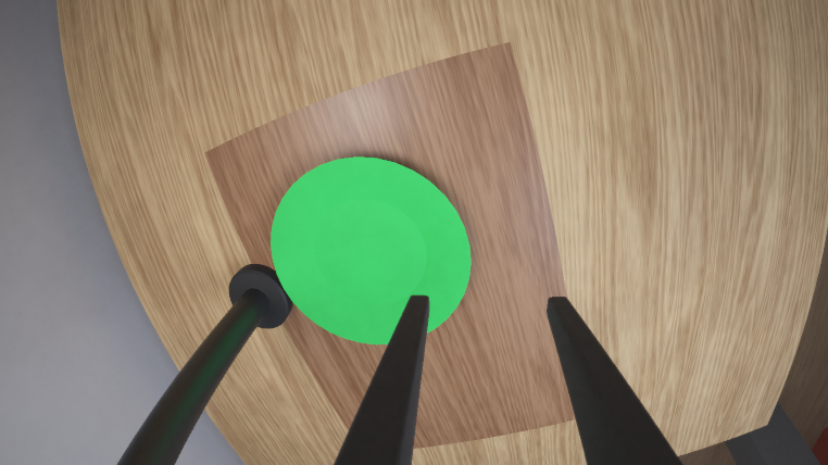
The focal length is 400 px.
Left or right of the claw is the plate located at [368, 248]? left
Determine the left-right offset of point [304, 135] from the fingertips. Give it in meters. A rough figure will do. left by 0.18 m
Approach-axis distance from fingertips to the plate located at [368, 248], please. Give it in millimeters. 299 mm
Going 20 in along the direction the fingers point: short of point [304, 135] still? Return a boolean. false
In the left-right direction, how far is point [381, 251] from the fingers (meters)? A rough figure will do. left by 0.10 m
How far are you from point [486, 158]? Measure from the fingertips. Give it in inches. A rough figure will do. 12 in
